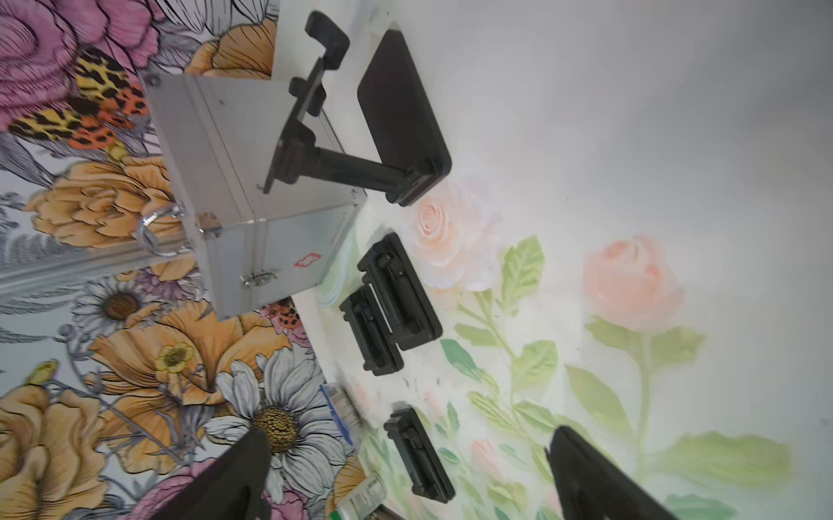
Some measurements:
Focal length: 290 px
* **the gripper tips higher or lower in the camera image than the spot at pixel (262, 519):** higher
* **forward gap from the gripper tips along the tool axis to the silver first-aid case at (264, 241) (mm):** 216
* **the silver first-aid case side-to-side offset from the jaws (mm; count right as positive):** -150
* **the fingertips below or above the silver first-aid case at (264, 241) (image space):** below
